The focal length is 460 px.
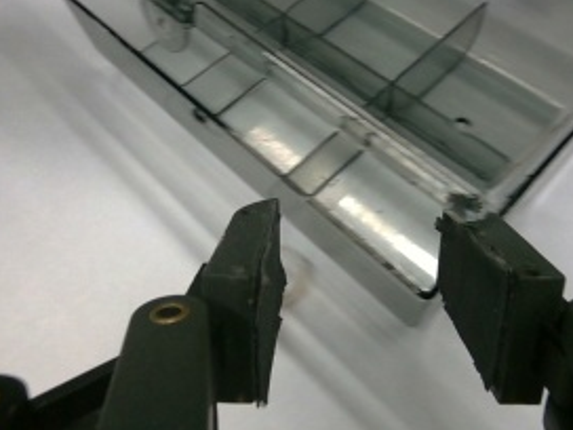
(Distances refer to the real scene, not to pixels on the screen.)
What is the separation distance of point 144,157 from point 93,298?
0.061m

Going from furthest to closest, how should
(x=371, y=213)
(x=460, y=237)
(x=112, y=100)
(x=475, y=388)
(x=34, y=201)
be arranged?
(x=112, y=100) > (x=34, y=201) > (x=371, y=213) > (x=475, y=388) > (x=460, y=237)

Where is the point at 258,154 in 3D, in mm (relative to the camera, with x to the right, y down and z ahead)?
(-7, -15, 119)

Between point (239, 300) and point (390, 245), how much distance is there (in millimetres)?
101

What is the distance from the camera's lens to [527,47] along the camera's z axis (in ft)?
0.610

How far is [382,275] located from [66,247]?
0.125m

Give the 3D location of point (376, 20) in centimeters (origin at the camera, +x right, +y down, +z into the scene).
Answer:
(4.3, -9.4, 21.6)

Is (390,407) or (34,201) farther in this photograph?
(34,201)

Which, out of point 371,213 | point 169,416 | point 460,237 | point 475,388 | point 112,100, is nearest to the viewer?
point 169,416

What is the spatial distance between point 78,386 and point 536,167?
0.117 m

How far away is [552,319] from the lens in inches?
2.68

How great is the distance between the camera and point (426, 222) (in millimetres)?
165

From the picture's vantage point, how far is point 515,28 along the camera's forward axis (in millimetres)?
184

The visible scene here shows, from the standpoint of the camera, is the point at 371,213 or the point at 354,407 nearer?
the point at 354,407

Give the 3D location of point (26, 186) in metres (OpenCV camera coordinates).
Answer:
(-0.107, -0.012, 0.197)

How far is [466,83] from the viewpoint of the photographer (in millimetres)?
192

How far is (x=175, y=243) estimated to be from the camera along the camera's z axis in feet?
0.577

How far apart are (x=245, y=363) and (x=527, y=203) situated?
135 millimetres

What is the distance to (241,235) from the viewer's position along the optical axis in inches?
3.39

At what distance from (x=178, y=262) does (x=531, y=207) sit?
0.132 m

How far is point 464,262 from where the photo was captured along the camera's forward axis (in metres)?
0.082

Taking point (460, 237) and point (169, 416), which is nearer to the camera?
point (169, 416)

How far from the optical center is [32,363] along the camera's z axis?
0.161 metres
